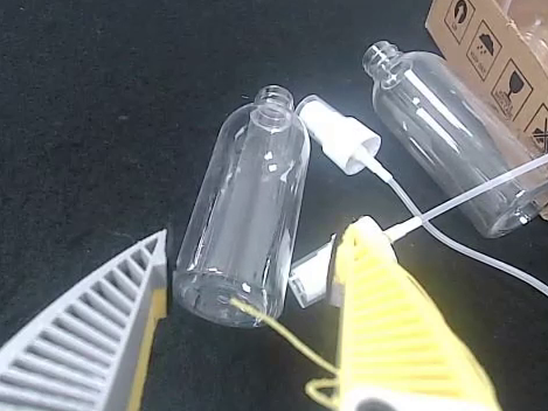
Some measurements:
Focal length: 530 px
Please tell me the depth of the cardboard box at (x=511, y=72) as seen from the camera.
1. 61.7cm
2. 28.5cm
2
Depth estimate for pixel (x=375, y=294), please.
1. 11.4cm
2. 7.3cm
1
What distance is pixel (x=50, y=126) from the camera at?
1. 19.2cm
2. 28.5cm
2
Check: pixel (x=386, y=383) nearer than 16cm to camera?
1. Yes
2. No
1
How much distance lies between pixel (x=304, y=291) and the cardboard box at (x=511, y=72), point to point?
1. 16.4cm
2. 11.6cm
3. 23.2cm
1
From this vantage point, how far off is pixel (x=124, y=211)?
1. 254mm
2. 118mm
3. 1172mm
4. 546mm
1
